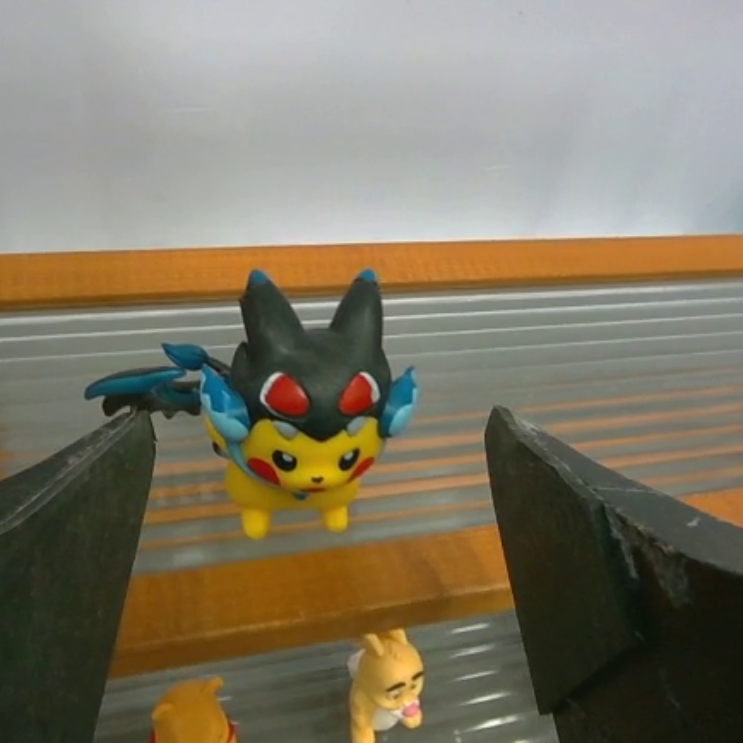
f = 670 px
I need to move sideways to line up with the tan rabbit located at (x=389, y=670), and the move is 0.027m to the right.
